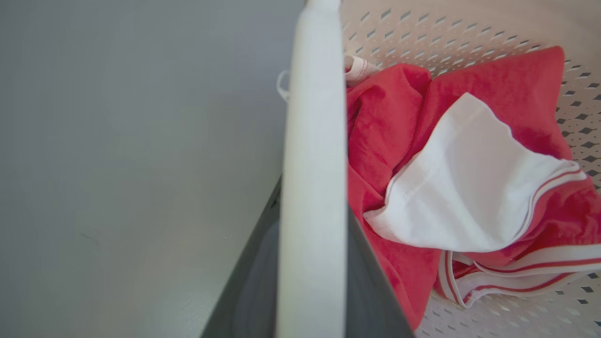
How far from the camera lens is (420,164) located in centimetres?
14.3

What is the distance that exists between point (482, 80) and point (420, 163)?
0.056m

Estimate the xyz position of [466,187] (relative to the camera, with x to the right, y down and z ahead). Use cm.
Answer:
(10.2, 1.6, 13.6)

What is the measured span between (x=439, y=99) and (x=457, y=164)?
0.141 feet

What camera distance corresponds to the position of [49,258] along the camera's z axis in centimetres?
15.4

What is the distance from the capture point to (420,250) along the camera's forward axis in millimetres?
151

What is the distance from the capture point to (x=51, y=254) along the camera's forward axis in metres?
0.153

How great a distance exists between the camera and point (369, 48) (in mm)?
137

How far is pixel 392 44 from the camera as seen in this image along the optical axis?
13.7 centimetres

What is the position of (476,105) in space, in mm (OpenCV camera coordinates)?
(95, -30, 120)

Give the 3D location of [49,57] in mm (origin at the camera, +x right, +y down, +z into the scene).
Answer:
(-184, -77, 156)

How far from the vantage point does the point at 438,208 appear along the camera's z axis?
0.453ft

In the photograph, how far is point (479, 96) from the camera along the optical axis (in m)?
0.123

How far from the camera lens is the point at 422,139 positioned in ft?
0.488
